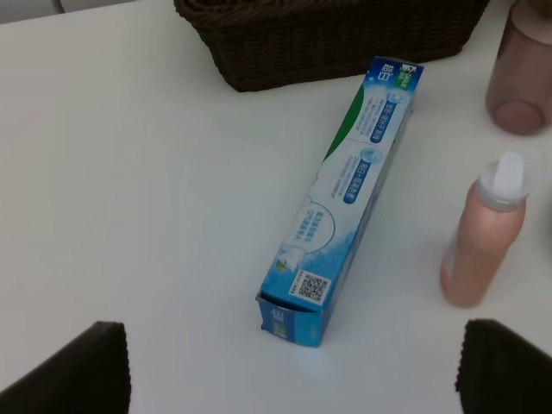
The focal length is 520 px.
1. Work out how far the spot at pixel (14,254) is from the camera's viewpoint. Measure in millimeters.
It's about 406 mm away.
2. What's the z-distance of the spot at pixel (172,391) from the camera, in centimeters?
Somewhere near 34.1 cm.
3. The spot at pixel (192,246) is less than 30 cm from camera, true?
no
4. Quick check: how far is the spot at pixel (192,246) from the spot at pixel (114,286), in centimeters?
Roughly 6.4 cm in a straight line.
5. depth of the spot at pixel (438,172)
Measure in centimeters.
Looks like 43.3 cm.
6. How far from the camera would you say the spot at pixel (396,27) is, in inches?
I'd estimate 18.2 in.
